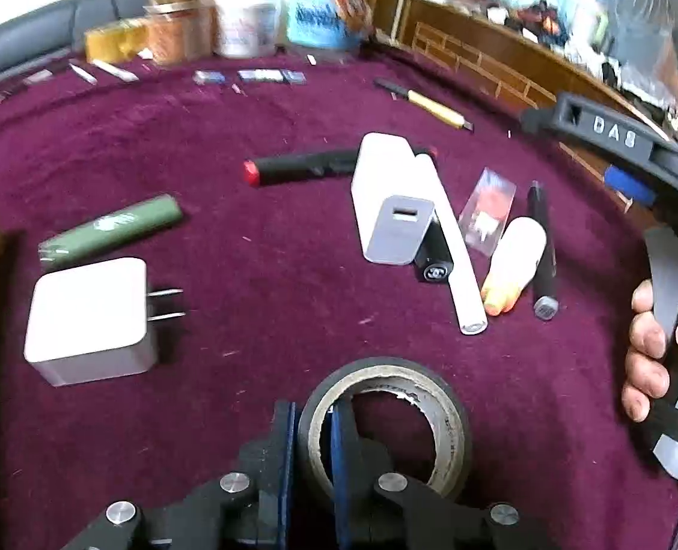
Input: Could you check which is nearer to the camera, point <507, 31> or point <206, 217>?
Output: Point <206, 217>
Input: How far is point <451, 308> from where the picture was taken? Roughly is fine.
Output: 19 cm
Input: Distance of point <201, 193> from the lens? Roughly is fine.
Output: 21 cm
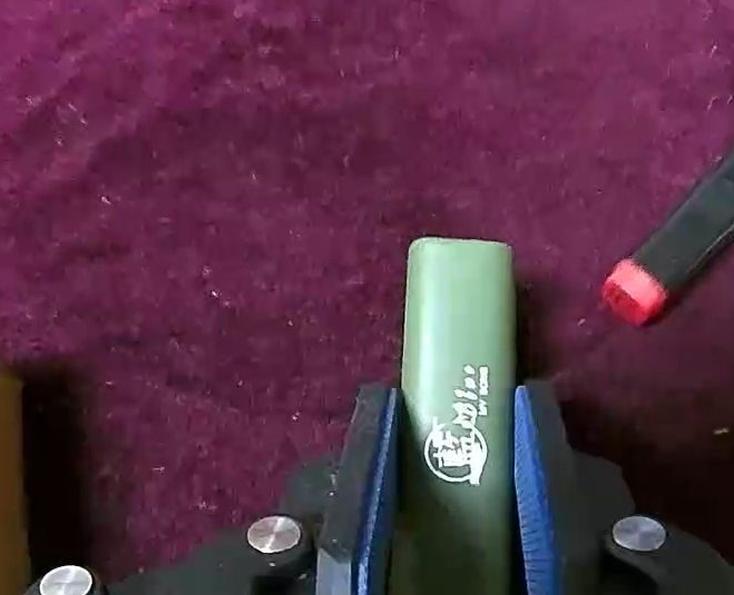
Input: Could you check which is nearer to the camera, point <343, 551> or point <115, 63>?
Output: Point <343, 551>
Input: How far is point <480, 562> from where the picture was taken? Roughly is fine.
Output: 10 cm
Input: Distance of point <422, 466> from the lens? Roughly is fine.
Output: 11 cm
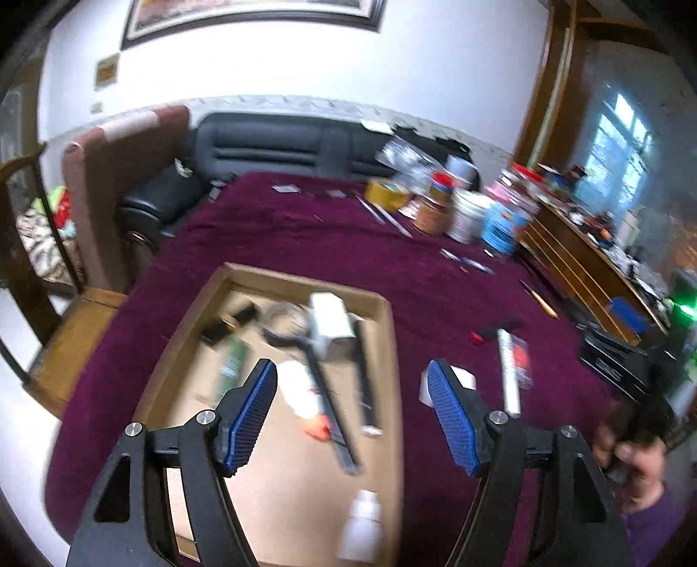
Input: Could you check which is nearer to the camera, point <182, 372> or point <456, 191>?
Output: Point <182, 372>
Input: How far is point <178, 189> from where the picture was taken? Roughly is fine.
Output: 108 cm
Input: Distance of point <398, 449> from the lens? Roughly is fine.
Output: 19 cm
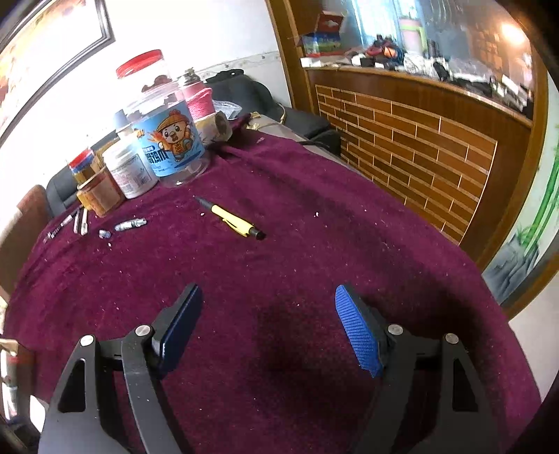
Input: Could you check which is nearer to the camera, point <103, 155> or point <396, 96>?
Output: Point <103, 155>
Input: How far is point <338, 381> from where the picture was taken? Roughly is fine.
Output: 10 cm
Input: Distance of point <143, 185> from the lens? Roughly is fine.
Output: 34 cm
